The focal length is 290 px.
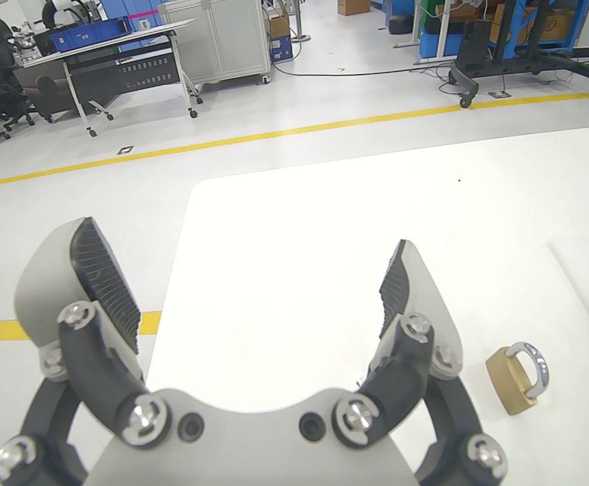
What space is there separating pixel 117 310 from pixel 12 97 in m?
4.82

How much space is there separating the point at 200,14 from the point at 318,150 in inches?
80.36

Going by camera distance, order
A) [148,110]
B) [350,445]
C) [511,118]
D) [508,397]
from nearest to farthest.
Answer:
[350,445] → [508,397] → [511,118] → [148,110]

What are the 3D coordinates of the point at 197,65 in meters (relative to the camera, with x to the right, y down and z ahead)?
(-1.034, -1.901, 2.861)

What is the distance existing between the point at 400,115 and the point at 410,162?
1.88m

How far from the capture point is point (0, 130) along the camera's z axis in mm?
3109

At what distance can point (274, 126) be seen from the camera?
2236 millimetres

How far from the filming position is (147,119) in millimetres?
2703

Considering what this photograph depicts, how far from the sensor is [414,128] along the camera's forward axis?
6.364 feet

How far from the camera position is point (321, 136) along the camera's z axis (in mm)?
2028

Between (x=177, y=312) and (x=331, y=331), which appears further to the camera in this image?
(x=177, y=312)

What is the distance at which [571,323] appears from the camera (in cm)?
28.8

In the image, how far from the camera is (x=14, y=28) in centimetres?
275.9

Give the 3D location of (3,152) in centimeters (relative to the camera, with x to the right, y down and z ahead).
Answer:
(-319.3, -98.7, 264.1)

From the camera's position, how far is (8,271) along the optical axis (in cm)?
143.7

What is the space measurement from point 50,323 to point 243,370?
229 mm

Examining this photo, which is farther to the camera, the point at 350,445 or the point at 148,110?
the point at 148,110

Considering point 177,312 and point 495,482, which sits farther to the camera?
point 177,312

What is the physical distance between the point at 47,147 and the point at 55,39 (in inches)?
40.65

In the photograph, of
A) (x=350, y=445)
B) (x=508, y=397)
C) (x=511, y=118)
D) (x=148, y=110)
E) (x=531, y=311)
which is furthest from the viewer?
(x=148, y=110)

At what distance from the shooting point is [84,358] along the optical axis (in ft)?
0.22

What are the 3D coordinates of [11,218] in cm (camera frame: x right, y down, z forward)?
(-203.3, -16.7, 177.9)

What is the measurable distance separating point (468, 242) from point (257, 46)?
10.602 feet
